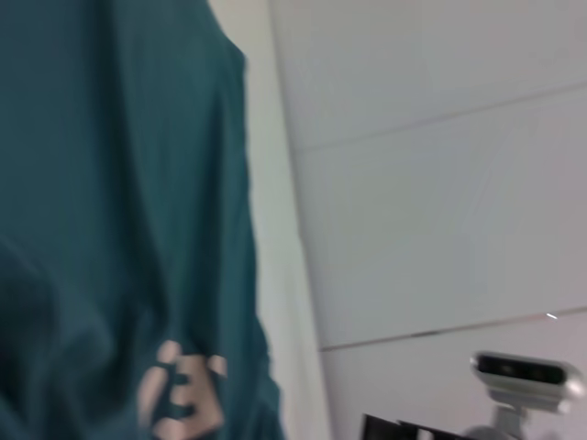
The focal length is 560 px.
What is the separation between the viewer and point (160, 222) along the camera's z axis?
1.308ft

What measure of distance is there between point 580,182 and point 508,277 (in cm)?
19.9

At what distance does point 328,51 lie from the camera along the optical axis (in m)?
1.148

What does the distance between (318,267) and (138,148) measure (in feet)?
2.215

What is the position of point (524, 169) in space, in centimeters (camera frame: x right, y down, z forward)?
(40.5, -9.4, 96.5)

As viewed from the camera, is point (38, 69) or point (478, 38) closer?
point (38, 69)

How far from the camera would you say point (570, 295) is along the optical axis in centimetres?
87.8

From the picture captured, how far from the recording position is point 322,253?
1.010 meters

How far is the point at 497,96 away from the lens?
1.020 metres

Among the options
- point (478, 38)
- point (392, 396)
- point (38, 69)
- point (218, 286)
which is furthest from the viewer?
point (478, 38)

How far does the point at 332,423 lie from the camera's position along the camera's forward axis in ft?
2.951

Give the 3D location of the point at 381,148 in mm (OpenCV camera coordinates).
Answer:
(176, -141, 1050)

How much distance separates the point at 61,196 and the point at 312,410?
57.4 centimetres

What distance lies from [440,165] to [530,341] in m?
0.333

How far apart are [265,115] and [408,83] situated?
329 millimetres

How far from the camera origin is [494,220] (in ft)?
3.115

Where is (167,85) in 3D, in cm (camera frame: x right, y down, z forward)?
(-10.2, -11.8, 47.7)

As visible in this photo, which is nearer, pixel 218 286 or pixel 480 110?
pixel 218 286

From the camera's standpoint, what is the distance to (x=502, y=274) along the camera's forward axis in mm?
917

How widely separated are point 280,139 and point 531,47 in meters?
0.492

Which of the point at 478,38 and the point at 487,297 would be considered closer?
the point at 487,297

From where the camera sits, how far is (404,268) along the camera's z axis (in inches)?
37.98

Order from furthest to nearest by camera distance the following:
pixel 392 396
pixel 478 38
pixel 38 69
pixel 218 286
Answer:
pixel 478 38, pixel 392 396, pixel 218 286, pixel 38 69
